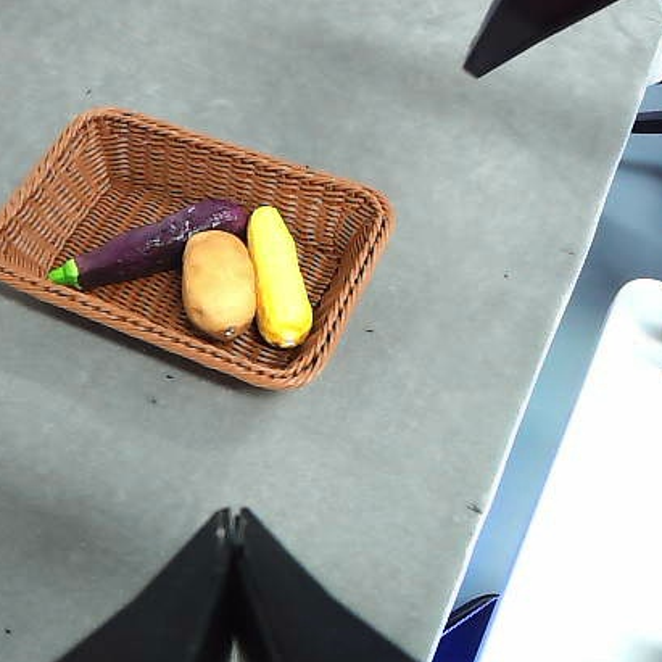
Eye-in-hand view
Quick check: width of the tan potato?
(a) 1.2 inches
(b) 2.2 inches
b
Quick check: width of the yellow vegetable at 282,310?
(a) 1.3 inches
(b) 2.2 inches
a
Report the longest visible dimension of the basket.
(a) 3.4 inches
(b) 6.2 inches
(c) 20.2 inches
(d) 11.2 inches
d
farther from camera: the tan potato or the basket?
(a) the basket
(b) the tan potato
a
